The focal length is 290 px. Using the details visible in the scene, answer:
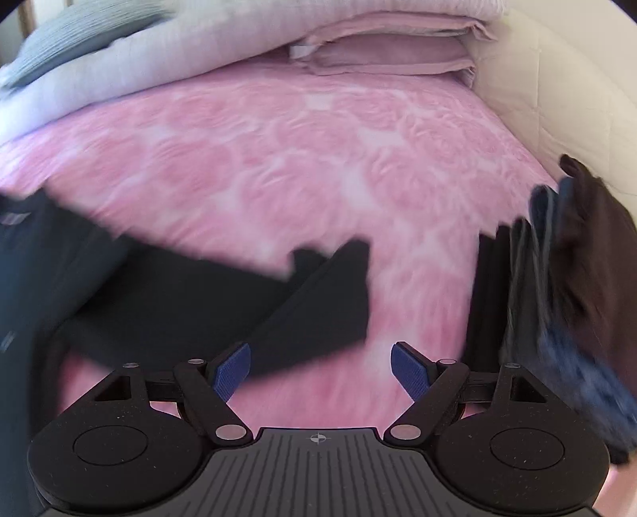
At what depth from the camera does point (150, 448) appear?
0.154ft

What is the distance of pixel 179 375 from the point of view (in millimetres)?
82

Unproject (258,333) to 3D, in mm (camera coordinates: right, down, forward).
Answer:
(-47, 51, 253)

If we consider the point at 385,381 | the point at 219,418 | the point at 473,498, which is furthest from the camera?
the point at 385,381

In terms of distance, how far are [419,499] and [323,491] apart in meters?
0.017

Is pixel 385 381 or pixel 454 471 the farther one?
pixel 385 381

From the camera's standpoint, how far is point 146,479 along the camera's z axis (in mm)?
38

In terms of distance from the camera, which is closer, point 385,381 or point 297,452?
point 297,452

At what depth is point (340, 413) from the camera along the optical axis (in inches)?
8.92

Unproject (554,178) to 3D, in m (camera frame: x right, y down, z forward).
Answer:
(0.498, -0.199, 0.435)

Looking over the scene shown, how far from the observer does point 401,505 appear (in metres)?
0.036

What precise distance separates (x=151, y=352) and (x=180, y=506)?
0.231 m

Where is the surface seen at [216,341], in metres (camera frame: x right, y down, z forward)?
(-0.083, 0.057, 0.244)

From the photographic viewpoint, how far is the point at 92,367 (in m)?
0.210

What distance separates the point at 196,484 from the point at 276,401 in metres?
0.200

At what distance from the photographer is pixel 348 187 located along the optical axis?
365 mm

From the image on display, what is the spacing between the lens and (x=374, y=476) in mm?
44

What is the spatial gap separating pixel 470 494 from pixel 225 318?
0.244 meters

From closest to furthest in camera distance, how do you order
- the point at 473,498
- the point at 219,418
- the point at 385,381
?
the point at 473,498, the point at 219,418, the point at 385,381

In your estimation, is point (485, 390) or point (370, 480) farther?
point (485, 390)

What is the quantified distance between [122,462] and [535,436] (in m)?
0.087

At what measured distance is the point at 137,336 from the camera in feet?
0.767
